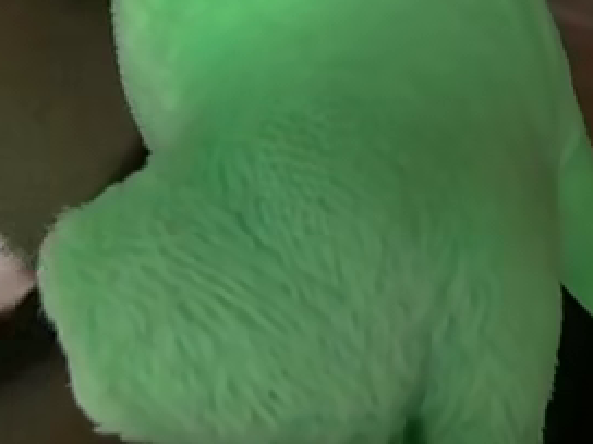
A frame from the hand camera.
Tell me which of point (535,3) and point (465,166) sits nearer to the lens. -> point (465,166)
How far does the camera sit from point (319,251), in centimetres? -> 5.6
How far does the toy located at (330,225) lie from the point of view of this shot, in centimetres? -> 5.6
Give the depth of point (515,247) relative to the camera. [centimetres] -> 6.1
